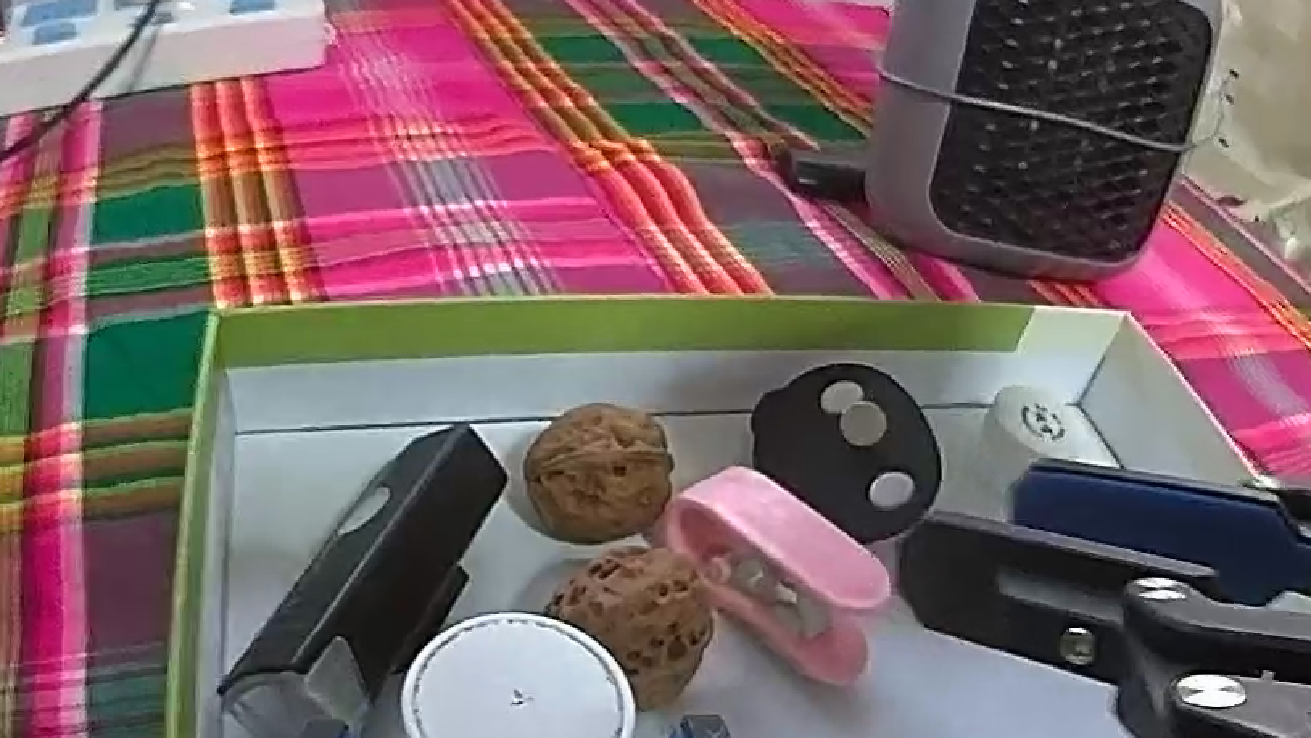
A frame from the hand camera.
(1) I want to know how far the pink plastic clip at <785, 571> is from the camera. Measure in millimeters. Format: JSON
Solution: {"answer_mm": 178}
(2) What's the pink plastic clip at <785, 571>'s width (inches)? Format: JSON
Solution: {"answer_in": 1.0}
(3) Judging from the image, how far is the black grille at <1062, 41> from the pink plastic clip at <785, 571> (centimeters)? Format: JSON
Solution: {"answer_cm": 20.3}
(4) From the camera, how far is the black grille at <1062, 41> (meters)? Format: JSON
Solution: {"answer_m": 0.246}
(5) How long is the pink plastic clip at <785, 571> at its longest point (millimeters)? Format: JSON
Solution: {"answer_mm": 47}
